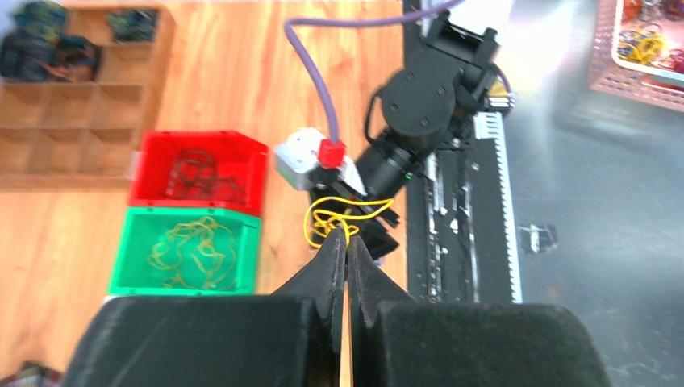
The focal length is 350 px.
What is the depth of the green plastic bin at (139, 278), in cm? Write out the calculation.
True span ≈ 18.3 cm
Edges: (118, 251), (257, 251)
Span in pixels = 257 - 118 = 139 px
Distance from the camera = focal length * true span / span in pixels = 350 * 18.3 / 139 = 46.1 cm
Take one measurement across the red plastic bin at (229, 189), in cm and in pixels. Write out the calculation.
True span ≈ 18.3 cm
Edges: (138, 164), (265, 175)
Span in pixels = sqrt((265 - 138)^2 + (175 - 164)^2) = 127 px
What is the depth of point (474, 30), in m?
0.32
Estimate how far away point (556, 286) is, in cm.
51.1
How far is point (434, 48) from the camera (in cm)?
32.8
